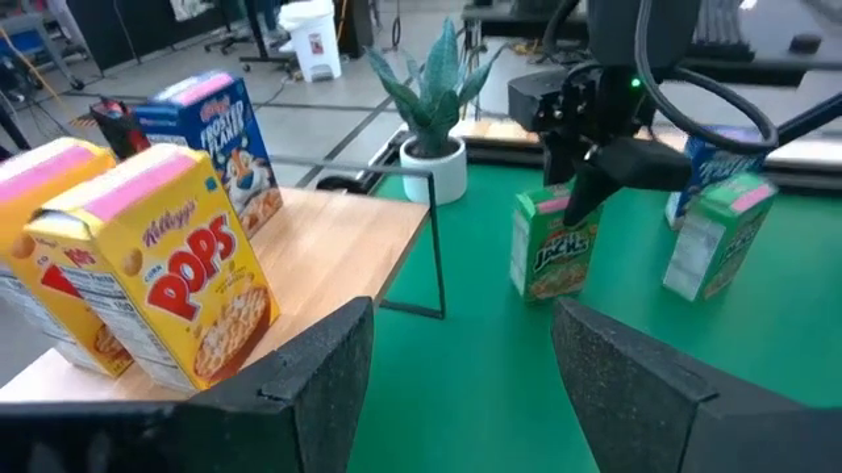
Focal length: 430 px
the depth at the yellow cereal box located at (x=141, y=230)?
A. 0.19 m
B. 0.40 m
Answer:
A. 0.19 m
how big is the green cereal box located at (x=726, y=216) lengthwise
A. 0.22 m
B. 0.14 m
Answer:
B. 0.14 m
Measure the blue cereal box located at (x=198, y=116) to the green cereal box located at (x=726, y=216), straight line.
A. 0.28 m
B. 0.45 m
Answer:
B. 0.45 m
What depth would a depth sensor at the camera report for the green cereal box located at (x=726, y=216)?
A. 0.21 m
B. 0.38 m
Answer:
B. 0.38 m
